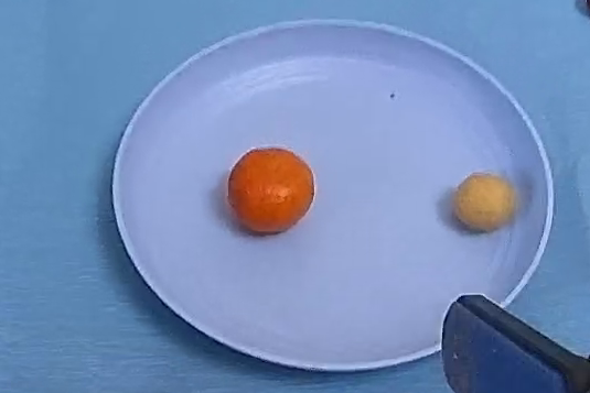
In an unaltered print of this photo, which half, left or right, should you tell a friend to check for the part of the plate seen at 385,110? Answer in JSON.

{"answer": "right"}

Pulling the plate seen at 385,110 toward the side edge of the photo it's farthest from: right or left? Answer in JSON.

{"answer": "left"}

